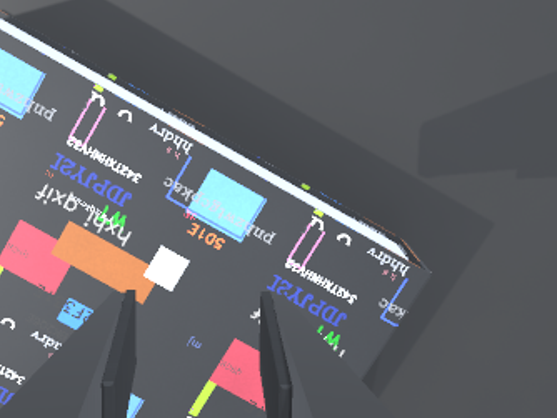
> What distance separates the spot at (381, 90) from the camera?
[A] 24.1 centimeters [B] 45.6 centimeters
[A] 24.1 centimeters
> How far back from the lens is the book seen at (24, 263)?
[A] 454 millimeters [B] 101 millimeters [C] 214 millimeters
[C] 214 millimeters
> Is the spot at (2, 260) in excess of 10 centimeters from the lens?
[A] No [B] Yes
[B] Yes
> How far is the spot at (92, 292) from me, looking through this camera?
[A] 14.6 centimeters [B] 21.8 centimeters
[B] 21.8 centimeters
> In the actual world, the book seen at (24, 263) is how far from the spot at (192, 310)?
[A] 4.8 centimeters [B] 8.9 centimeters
[A] 4.8 centimeters
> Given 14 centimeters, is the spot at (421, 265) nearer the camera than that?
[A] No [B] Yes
[A] No
